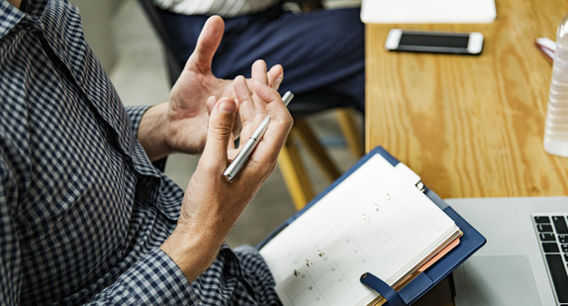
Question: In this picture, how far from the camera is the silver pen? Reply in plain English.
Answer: The camera is separated from the silver pen by 106 centimetres.

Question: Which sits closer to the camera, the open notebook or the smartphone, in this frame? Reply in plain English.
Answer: Of the open notebook and the smartphone, nearest the camera position is the open notebook.

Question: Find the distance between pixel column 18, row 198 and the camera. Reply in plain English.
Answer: The estimated depth of pixel column 18, row 198 from the camera is 99 centimetres.

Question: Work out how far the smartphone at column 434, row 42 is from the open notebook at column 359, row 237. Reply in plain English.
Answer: The estimated distance from the open notebook at column 359, row 237 to the smartphone at column 434, row 42 is 43 centimetres.

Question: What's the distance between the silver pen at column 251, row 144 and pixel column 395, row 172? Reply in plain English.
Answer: Between the silver pen at column 251, row 144 and pixel column 395, row 172, the distance is 18 centimetres.

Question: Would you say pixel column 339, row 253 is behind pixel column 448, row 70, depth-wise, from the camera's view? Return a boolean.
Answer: false

